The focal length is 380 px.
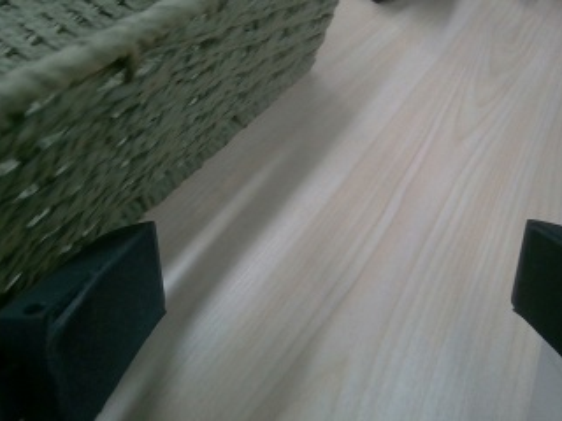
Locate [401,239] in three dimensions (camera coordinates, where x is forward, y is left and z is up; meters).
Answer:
(0.163, -0.052, -0.013)

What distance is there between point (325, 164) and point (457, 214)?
0.225 feet

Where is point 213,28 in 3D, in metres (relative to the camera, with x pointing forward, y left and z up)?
(0.101, 0.018, 0.048)

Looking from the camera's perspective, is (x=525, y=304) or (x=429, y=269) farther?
(x=429, y=269)

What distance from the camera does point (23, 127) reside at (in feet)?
0.23

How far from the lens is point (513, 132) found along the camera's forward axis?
22.4cm

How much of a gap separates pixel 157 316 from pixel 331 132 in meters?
0.12

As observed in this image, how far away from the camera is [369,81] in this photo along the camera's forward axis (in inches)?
8.30

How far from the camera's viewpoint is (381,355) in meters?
0.14

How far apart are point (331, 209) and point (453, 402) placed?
0.09 m

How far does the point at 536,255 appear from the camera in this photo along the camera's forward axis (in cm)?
8.4

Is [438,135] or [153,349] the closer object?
[153,349]

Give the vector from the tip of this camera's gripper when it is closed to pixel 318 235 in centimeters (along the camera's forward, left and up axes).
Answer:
(4.0, 0.0, -0.3)

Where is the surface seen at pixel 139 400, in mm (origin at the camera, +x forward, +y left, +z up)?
(111, 40, -54)

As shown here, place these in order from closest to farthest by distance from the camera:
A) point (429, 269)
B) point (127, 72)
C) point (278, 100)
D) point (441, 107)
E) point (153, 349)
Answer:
point (127, 72) < point (153, 349) < point (429, 269) < point (278, 100) < point (441, 107)

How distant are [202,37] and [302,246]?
8.2 cm

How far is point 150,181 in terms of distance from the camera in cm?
12.5

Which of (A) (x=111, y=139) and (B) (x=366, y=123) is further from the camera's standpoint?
(B) (x=366, y=123)

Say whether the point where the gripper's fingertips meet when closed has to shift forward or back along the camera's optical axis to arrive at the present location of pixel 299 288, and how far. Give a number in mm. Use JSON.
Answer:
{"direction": "forward", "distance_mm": 27}

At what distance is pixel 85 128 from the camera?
0.08 m

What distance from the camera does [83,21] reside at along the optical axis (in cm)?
17.3

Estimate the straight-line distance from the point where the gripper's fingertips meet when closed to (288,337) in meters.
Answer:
0.04

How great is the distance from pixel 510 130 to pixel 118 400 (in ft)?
0.79

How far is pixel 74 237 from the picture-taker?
10.6cm

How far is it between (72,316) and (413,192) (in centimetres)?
15.3

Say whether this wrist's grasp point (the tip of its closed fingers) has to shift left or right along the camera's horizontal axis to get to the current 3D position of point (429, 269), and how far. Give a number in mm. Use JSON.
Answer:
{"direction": "right", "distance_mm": 48}

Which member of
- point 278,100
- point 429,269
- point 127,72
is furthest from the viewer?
point 278,100
